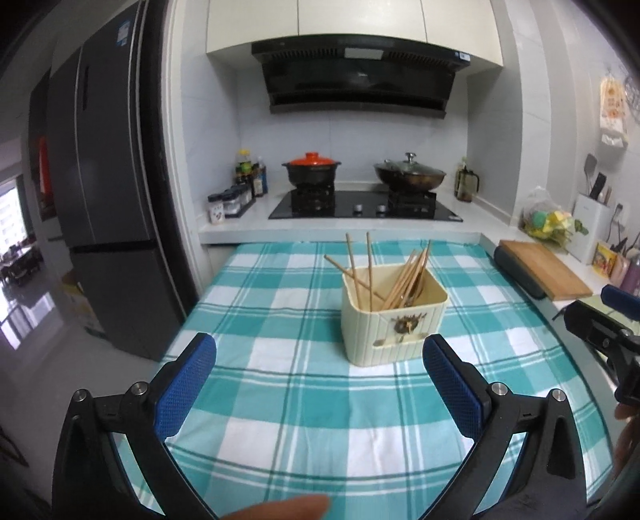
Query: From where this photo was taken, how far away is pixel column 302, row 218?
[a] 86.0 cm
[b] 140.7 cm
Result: [a]
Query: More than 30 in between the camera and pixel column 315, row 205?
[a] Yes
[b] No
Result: [a]
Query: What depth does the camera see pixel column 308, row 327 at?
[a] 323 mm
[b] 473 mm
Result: [b]
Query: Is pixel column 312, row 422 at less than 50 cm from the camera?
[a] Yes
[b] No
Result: [a]
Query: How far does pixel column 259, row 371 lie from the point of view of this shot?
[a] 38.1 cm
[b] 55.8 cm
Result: [a]
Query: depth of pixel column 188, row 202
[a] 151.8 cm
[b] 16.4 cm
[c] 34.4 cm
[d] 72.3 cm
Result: [d]
